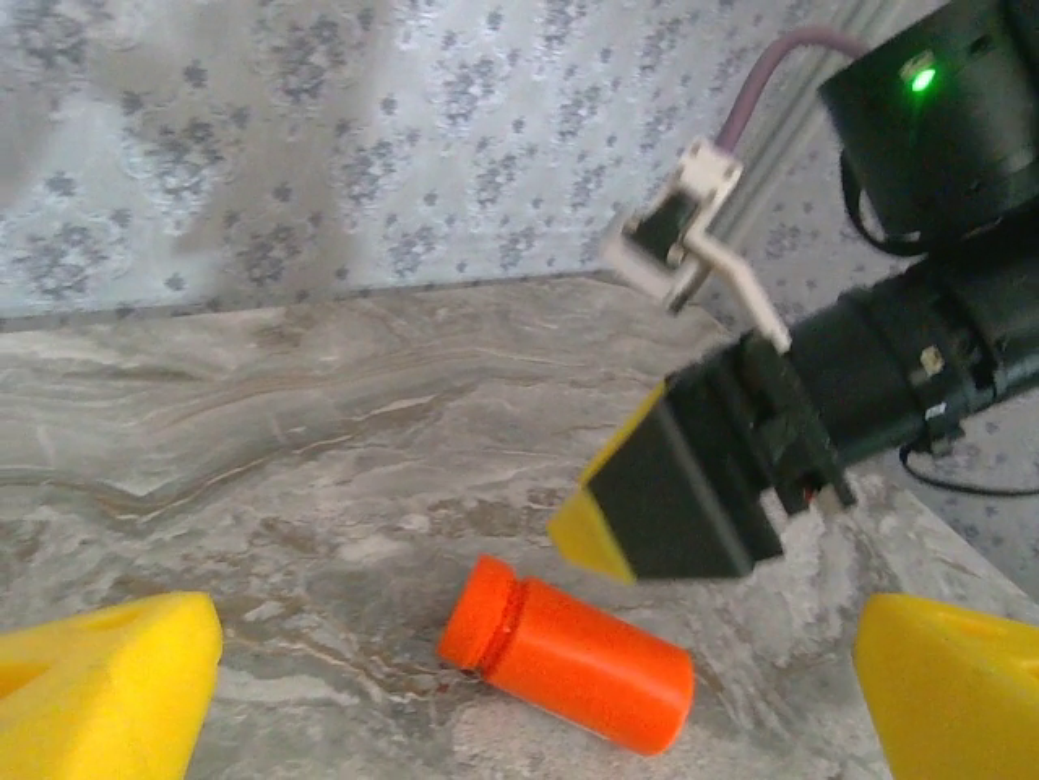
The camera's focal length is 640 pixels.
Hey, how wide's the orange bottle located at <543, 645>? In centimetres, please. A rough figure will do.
Around 5cm
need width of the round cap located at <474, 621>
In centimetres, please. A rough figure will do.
Around 2cm
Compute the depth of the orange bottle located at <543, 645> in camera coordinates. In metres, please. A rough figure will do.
Around 0.28m
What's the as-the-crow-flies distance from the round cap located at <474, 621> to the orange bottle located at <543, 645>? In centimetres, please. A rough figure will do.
Around 3cm
